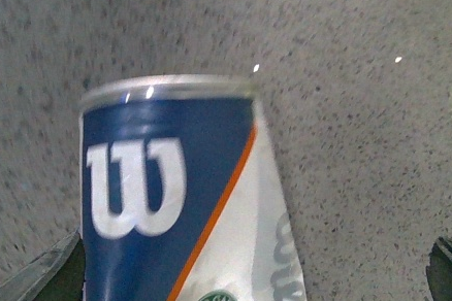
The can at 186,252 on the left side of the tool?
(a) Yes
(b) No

(a) Yes

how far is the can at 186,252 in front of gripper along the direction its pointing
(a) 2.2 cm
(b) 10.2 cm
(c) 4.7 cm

(a) 2.2 cm

